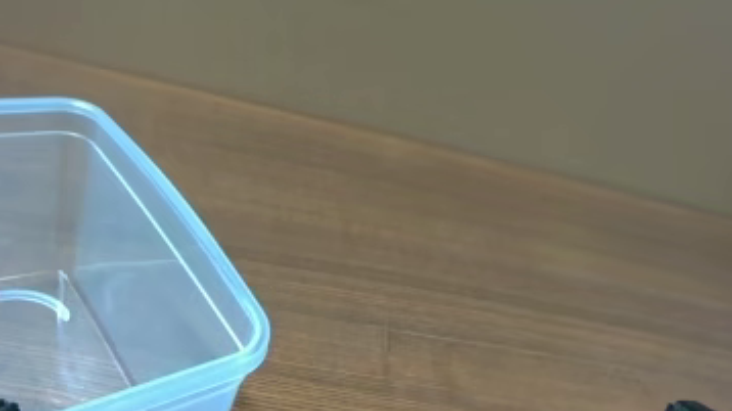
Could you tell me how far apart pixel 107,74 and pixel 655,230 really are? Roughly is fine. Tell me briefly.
I'd say 51 cm.
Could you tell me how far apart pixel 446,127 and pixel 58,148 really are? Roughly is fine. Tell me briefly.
I'd say 41 cm.
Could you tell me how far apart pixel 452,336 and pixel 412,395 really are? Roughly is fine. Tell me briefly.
I'd say 6 cm.
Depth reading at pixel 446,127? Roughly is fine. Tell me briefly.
The camera is 64 cm from pixel 446,127.
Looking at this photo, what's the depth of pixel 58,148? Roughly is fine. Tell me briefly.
About 29 cm.
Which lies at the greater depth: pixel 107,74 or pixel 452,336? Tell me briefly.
Probably pixel 107,74.
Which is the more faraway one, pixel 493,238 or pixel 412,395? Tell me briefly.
That's pixel 493,238.
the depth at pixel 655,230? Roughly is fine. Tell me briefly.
Close to 61 cm.
